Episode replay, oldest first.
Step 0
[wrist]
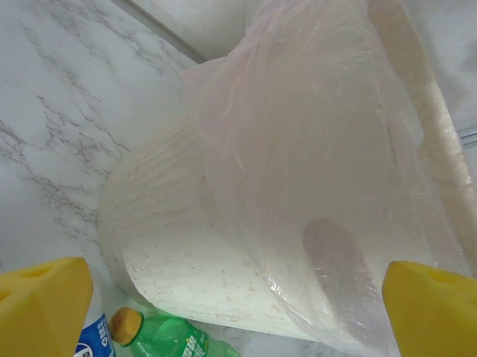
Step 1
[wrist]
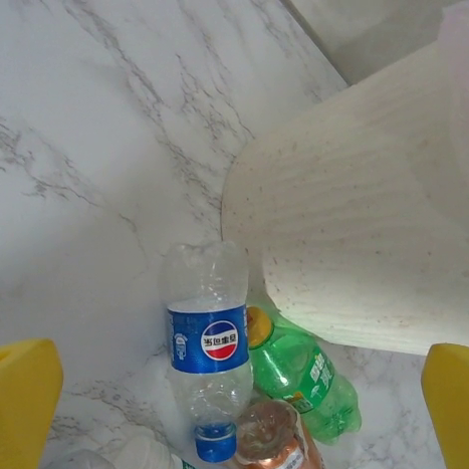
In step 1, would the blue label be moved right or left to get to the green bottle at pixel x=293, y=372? Right
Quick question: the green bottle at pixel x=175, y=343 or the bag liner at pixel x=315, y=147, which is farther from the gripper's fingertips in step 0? The green bottle
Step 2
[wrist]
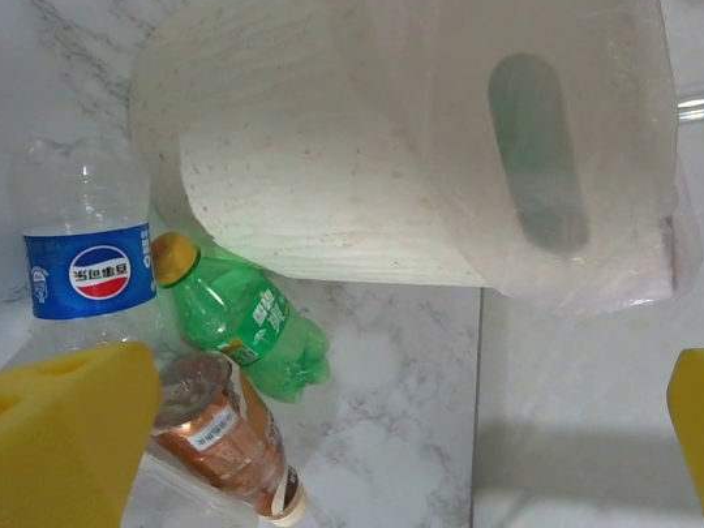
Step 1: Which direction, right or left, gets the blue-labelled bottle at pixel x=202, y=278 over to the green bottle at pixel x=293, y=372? Right
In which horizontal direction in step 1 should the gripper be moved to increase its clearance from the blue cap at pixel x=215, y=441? Right
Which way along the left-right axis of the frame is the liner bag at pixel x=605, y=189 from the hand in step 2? Right
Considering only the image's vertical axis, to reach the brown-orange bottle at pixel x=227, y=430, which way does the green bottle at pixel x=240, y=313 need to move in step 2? Down
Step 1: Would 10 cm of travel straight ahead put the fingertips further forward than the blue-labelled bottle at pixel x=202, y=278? No
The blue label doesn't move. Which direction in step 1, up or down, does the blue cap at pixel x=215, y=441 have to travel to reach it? Up
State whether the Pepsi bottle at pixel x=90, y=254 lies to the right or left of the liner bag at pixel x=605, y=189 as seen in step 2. Left
